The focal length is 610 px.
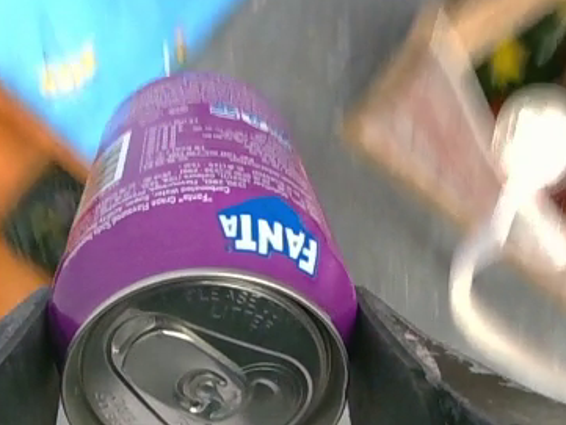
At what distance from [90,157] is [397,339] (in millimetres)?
442

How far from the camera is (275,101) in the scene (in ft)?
1.680

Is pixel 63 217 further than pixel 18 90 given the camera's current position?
No

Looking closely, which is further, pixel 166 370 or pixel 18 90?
pixel 18 90

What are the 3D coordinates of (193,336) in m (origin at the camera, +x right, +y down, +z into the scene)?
(-0.016, 0.021, 0.105)

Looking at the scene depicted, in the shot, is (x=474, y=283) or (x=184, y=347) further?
(x=474, y=283)

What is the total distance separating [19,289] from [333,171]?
11.09 inches

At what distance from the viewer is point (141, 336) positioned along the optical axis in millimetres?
104

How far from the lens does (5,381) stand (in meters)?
0.091

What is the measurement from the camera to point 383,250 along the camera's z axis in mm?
500

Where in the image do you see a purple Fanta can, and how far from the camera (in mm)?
(203, 284), 99 mm

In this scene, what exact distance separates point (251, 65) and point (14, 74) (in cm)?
20.6

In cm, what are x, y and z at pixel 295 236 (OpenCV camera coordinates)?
(0.2, 0.4, 11.3)

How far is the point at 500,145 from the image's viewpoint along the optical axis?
38.9 centimetres

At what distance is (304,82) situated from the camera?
0.513 metres

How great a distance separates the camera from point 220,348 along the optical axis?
0.107 meters

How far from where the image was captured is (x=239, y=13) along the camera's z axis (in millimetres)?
516
